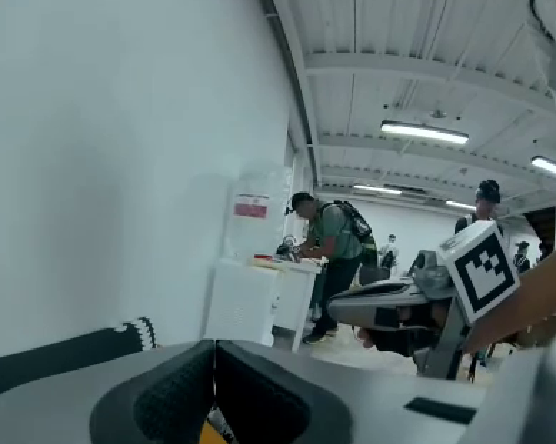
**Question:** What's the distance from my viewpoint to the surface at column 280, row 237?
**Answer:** ~107.3 centimeters.

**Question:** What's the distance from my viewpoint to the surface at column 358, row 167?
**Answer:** ~524.4 centimeters.

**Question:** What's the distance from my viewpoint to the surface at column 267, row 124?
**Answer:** ~166.8 centimeters.

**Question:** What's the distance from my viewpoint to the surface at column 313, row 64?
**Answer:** ~205.9 centimeters.

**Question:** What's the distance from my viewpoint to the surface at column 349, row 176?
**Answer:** ~533.7 centimeters.

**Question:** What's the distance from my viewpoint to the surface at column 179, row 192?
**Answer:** ~71.1 centimeters.

